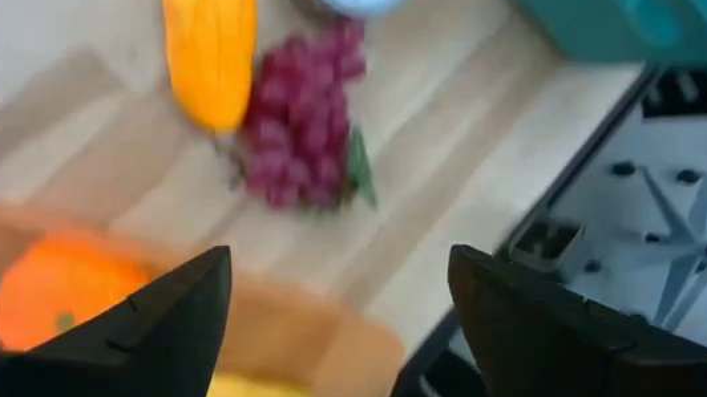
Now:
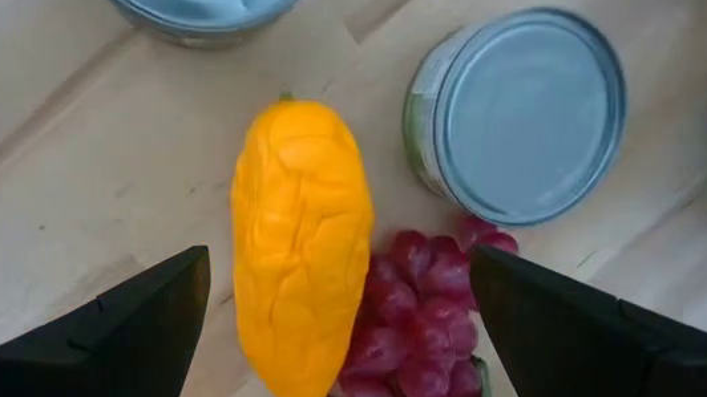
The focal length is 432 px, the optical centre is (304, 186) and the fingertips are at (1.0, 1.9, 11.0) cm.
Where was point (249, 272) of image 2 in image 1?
[175, 13]
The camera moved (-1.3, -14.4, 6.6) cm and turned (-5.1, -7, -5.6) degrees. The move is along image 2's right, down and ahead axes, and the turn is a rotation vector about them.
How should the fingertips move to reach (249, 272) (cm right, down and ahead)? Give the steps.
Same point in image 1: (175, 13)
Lens distortion: small
Corrected for the turn = (175, 13) rotated by (5.1, 7, 5.6) degrees = (246, -38)
Disparity in y = -38 - 272 = -310 px
Pixels from centre = -38 - 186 = -224 px
Depth = (focal length · move down - pixels from centre · move ahead) / disparity = (432 · (-14.4) - (-224) · 6.6) / (-310) = (-6220.8 - (-1478.4)) / (-310) = -4742.4 / (-310) = 15.3 cm
Right of the camera = (x - centre x) · depth / focal length = (249 - 304) · 15.3 / 432 = -1.9 cm
Down from the camera = (y - centre y) · depth / focal length = (272 - 186) · 15.3 / 432 = 3.0 cm
From the fingertips = (right, down, depth) - fingertips = (-1.9, 3.0, 15.3) - (1.0, 1.9, 11.0) = (-2.9, 1.1, 4.3) cm
If I closed now, would that point be between the fingertips? no
